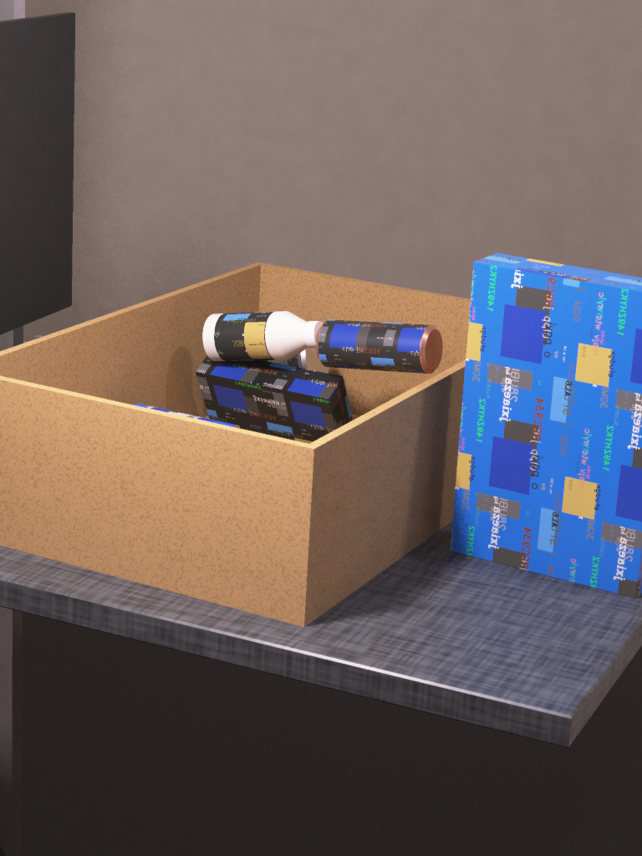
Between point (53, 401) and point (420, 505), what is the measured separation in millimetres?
387

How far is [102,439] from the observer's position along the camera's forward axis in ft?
5.640

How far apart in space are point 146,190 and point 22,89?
2.231 m

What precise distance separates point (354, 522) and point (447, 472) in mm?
216

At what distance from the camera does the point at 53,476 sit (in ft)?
5.768

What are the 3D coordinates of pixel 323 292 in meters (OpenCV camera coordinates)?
(0.003, -0.166, 2.249)

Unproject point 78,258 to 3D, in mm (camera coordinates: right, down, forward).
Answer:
(-559, -391, 4259)

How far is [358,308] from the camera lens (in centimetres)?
223.2

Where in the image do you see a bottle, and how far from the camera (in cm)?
[257,336], 206.0 cm

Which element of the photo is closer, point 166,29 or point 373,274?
point 166,29

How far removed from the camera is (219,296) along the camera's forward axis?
7.229 ft

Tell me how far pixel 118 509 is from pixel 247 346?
39.3cm

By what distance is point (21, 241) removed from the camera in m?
2.065

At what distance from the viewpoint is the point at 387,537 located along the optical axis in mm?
1796

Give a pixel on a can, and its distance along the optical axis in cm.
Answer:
(379,346), 200.2 cm

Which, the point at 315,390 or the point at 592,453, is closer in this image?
the point at 592,453

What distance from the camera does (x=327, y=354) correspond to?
203.6cm

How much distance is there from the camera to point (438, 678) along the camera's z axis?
1.578 metres

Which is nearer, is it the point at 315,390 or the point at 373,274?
the point at 315,390
